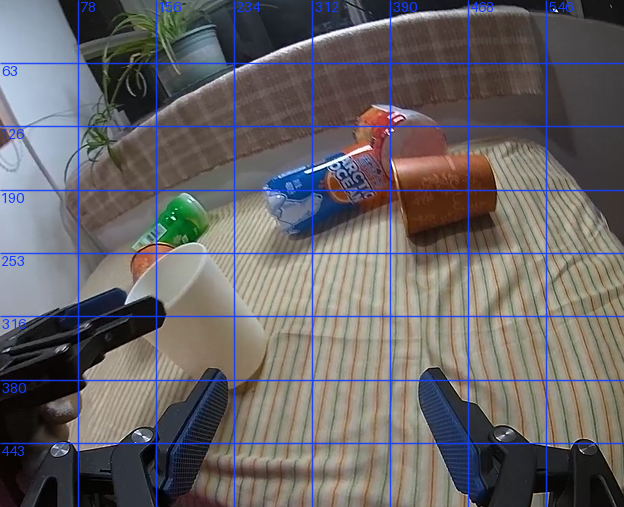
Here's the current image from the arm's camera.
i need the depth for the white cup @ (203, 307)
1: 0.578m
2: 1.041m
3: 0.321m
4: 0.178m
4

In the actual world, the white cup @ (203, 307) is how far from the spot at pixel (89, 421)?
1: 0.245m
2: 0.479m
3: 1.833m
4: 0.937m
1

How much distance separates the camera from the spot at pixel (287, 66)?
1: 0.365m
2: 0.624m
1

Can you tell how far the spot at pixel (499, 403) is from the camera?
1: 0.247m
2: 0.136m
2

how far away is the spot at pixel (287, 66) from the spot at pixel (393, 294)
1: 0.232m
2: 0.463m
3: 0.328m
3

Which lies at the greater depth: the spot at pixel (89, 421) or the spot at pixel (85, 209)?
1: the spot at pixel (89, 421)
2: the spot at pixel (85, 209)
2

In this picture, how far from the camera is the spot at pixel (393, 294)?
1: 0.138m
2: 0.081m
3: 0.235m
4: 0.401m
3

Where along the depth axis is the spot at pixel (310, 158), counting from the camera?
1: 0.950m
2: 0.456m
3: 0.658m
2

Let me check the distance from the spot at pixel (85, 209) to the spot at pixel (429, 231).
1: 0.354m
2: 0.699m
2

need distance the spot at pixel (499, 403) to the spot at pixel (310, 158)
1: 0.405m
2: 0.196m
1

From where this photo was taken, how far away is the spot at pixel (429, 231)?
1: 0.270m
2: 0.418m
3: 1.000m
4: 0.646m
1

